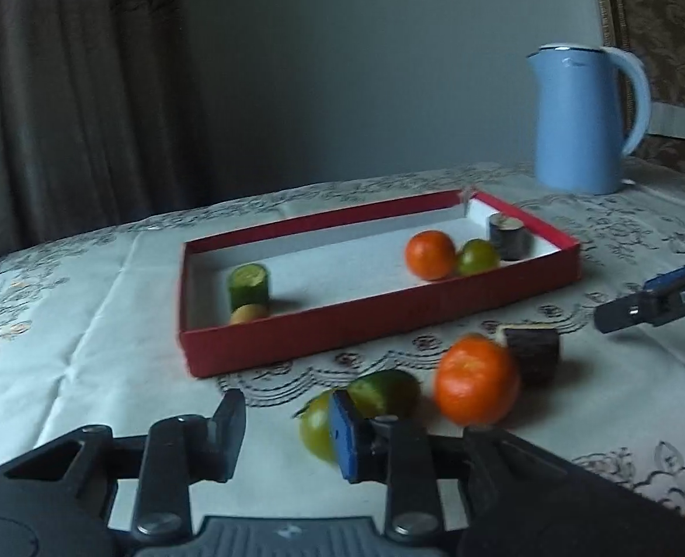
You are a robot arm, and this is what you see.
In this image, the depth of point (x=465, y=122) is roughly 116.0 centimeters.
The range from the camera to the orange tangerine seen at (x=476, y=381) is 19.3 centimeters.
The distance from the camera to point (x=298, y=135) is 126.5 centimeters.
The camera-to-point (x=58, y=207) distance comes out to 71.2 centimeters.
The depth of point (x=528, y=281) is 30.6 centimeters.
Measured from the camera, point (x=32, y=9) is 59.0 centimeters away.
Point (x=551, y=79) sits 56.8 centimeters from the camera.
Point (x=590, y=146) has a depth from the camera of 56.3 centimeters.
